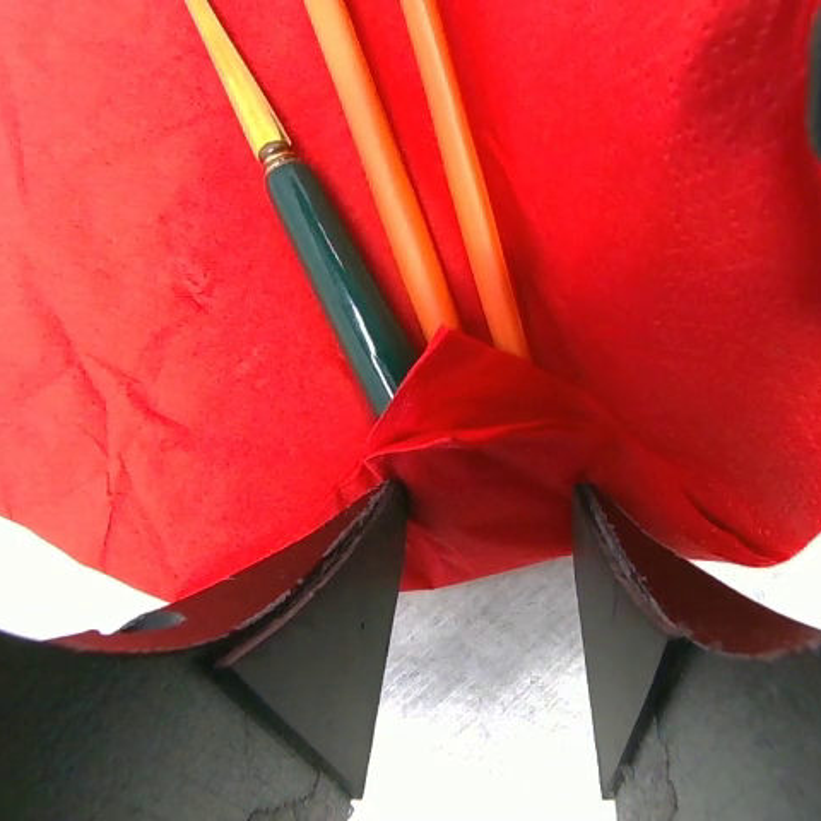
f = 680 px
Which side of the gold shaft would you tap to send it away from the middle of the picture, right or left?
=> right
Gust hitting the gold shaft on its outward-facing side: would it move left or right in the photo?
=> right
